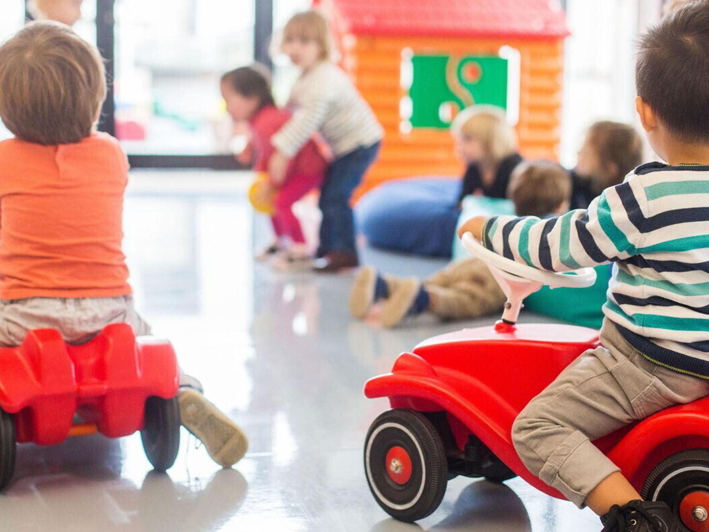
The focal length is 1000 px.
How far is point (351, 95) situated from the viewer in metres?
3.85

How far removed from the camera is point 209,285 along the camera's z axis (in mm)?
3365

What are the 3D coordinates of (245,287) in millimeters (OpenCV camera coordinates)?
(-368, 71, 3374)

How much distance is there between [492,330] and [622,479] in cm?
33

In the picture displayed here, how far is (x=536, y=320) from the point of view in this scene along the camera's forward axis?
2.93 meters

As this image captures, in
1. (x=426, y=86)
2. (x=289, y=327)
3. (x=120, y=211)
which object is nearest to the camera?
(x=120, y=211)

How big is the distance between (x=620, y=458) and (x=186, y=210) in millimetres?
4068

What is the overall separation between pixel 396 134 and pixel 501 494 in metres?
3.86

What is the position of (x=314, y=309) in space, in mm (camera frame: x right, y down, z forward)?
(-123, 135, 3089)

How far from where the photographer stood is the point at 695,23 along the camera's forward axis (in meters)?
1.36

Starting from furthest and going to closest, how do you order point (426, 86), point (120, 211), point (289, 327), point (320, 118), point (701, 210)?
point (426, 86) → point (320, 118) → point (289, 327) → point (120, 211) → point (701, 210)

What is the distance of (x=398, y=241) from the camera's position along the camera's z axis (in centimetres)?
415

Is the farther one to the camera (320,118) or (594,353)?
(320,118)

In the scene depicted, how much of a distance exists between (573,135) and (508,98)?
174 cm

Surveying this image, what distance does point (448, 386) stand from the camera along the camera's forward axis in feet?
4.93

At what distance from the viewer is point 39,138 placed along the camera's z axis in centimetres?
173

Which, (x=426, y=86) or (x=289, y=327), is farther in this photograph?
(x=426, y=86)

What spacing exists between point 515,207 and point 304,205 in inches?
114

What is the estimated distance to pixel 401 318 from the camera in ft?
9.31

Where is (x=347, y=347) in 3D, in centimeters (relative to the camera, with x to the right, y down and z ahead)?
(-2, 21, 264)

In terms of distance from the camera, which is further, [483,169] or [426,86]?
[426,86]

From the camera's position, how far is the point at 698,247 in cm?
132

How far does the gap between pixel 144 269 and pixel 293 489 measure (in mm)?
2076
